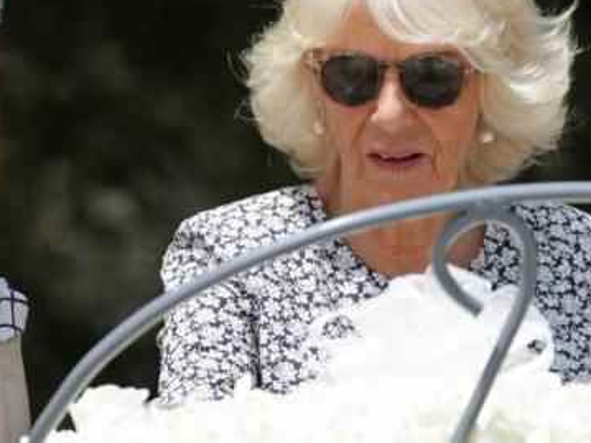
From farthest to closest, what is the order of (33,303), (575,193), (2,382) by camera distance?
(33,303) > (2,382) > (575,193)

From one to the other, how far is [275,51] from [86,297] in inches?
307

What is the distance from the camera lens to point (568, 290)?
20.9ft

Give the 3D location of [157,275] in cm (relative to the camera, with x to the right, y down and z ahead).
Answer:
(-39, 15, 1450)

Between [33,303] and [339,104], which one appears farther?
[33,303]

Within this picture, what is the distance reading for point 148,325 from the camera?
154 inches

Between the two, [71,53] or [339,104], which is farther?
[71,53]

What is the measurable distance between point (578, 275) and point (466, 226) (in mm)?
2393

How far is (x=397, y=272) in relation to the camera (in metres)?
6.33

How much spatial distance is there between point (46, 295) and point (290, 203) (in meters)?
7.44

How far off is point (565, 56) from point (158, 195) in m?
8.22

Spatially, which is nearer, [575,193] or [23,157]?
[575,193]

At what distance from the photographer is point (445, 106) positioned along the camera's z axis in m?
6.24

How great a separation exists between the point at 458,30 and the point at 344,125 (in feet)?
0.60

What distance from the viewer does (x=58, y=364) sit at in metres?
13.9

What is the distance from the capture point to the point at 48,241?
46.1 feet

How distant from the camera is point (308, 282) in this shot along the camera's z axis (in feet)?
20.5

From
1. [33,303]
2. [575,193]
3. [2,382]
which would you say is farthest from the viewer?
[33,303]

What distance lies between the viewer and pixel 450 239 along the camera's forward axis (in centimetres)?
399

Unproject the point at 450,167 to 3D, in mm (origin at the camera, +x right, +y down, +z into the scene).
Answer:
(192, -67, 6334)

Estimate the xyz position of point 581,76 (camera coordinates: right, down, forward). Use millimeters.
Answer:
(818, -414, 14582)

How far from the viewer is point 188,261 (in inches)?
247

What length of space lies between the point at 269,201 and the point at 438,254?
98.1 inches
